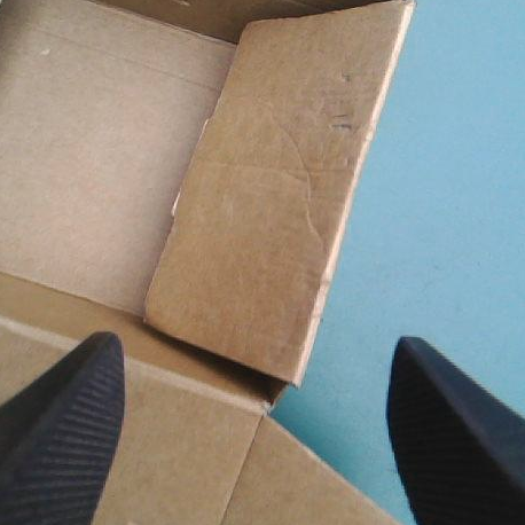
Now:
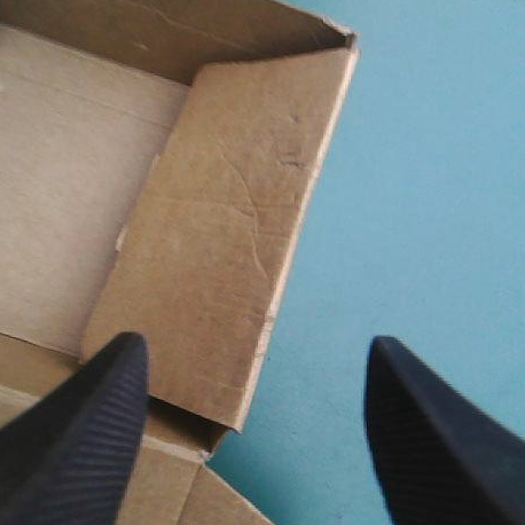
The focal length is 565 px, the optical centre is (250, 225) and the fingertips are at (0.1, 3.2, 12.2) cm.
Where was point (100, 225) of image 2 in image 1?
[154, 189]
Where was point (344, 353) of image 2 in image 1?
[398, 316]
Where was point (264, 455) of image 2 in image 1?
[320, 410]
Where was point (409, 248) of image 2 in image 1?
[466, 210]
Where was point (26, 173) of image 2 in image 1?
[79, 138]
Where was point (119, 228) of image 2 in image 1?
[174, 193]
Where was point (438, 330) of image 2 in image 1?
[493, 294]
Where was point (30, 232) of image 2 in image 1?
[87, 197]
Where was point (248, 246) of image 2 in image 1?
[301, 211]
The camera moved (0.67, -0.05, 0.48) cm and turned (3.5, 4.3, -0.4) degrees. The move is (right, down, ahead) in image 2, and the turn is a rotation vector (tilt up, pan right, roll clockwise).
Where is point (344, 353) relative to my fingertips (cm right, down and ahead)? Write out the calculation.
Same point in image 1: (398, 316)
Lens distortion: small
Without the rotation = (398, 316) rotated by (-3.5, -4.3, 0.4) degrees = (354, 351)
Shift in x = 354 - 344 = 10 px
Pixels from centre = 354 - 250 = 104 px
Depth = (focal length * move right - pixels from centre * move ahead) / shift = (565 * 0.67 - 104 * 0.48) / 10 = (378.55 - 49.92) / 10 = 328.63 / 10 = 32.9 cm
Right of the camera = (x - centre x) * depth / focal length = (344 - 250) * 32.9 / 565 = 5.5 cm
Down from the camera = (y - centre y) * depth / focal length = (353 - 225) * 32.9 / 565 = 7.5 cm
Offset = (right, down, depth) - fingertips = (5.5, 7.5, 32.9) - (0.1, 3.2, 12.2) = (5.4, 4.3, 20.7) cm
Between the fingers? no
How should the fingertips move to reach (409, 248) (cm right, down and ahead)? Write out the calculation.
Same point in image 1: (466, 210)
Lens distortion: small, but the point shifts too little to triangulate reliably
Depth ≈ 35.2 cm
Right of the camera = (x - centre x) * depth / focal length = (409 - 250) * 35.2 / 565 = 9.9 cm
Down from the camera = (y - centre y) * depth / focal length = (248 - 225) * 35.2 / 565 = 1.4 cm
Offset = (right, down, depth) - fingertips = (9.9, 1.4, 35.2) - (0.1, 3.2, 12.2) = (9.8, -1.8, 23.0) cm
Between the fingers? no
